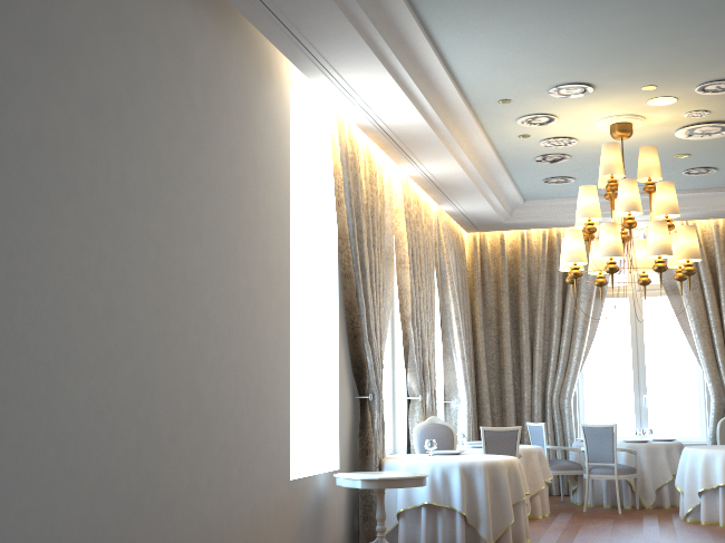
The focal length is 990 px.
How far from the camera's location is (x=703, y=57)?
859 centimetres

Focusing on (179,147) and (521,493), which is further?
(521,493)

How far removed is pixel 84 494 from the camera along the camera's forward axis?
5044 mm

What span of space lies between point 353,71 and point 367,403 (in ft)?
11.3

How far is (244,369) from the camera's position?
718 cm

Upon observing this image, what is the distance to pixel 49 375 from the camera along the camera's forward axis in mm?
4790

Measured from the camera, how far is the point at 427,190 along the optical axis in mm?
12578

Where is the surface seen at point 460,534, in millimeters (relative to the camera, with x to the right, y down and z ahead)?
(904, 2441, 9226)

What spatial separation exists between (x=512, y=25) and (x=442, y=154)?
3.08 meters

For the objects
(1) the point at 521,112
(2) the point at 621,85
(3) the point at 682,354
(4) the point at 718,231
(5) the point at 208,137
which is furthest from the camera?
(3) the point at 682,354

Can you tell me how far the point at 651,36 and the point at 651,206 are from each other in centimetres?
266

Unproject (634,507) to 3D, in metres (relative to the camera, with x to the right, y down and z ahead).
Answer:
(3.56, 3.10, 13.07)

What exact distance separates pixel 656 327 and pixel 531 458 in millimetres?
10373

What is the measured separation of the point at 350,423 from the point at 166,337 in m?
4.04

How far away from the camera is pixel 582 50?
8383mm

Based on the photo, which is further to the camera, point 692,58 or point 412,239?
point 412,239

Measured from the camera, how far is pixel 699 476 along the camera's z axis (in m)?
11.4

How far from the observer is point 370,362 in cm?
976

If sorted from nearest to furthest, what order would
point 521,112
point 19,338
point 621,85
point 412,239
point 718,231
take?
1. point 19,338
2. point 621,85
3. point 521,112
4. point 412,239
5. point 718,231

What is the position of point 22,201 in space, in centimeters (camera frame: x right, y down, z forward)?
(-160, -33, 463)

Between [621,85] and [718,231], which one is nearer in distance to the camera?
[621,85]

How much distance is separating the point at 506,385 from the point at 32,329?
11298 millimetres

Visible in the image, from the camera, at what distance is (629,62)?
871 centimetres
